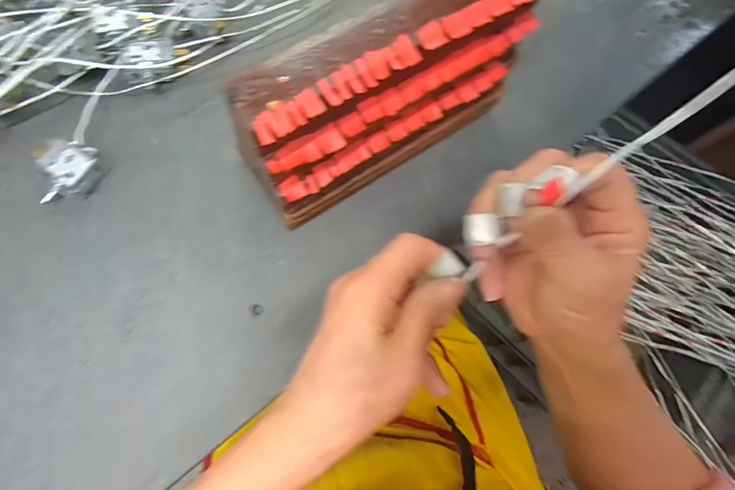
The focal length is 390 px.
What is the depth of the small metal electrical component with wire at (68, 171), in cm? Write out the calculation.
Edges: (35, 161), (98, 161)
Real size ≈ 5.7 cm
Apparent size = 98 - 35 = 63 px
Distance = focal length * real size / apparent size = 390 * 5.7 / 63 = 35.3 cm
